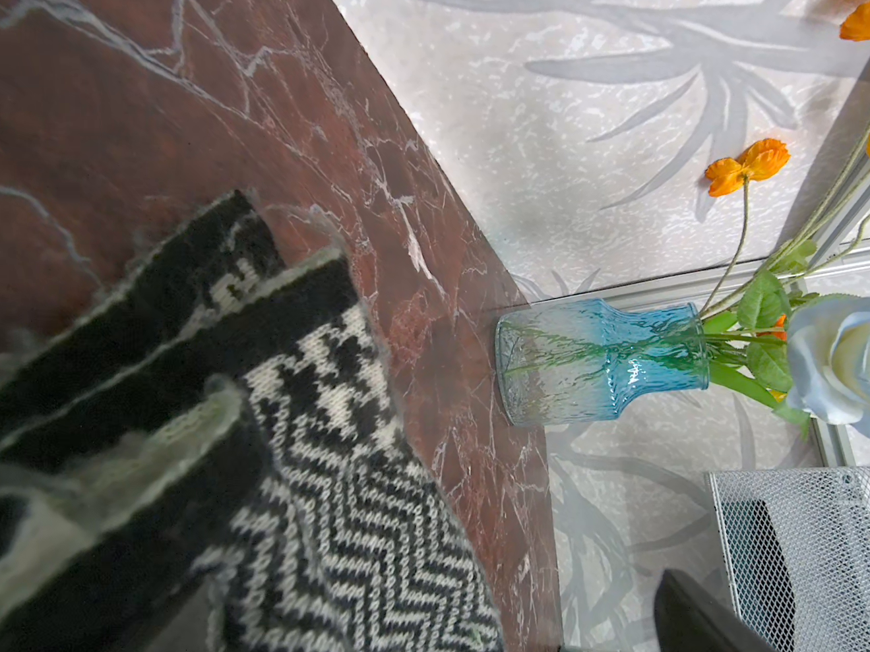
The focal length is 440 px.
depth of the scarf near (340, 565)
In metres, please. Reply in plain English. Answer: Depth: 0.159 m.
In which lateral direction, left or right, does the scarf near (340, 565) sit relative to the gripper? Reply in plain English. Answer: Left, I think.
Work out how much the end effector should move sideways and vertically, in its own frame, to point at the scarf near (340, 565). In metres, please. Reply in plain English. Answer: You'd move 0.034 m left and 0.050 m down.
